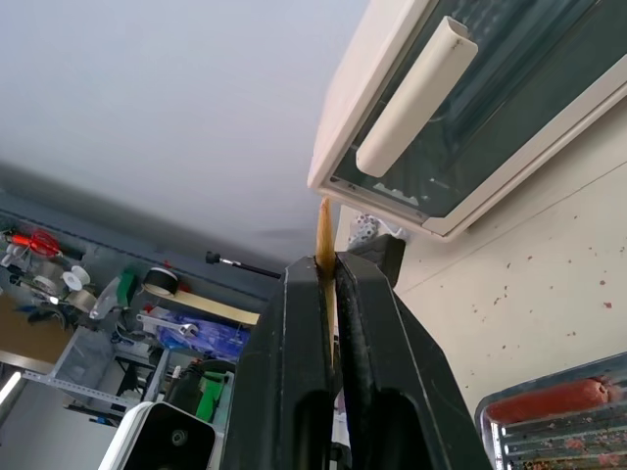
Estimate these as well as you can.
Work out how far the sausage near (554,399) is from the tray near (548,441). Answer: approx. 2.8 centimeters
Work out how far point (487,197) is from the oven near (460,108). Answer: approx. 10.0 centimeters
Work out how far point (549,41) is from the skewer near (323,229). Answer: approx. 28.6 centimeters
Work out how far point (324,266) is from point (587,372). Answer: approx. 24.8 centimeters
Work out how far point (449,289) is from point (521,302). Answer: approx. 11.5 centimeters
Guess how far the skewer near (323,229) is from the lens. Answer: approx. 9.2 centimeters
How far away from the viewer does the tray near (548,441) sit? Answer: approx. 25.4 centimeters
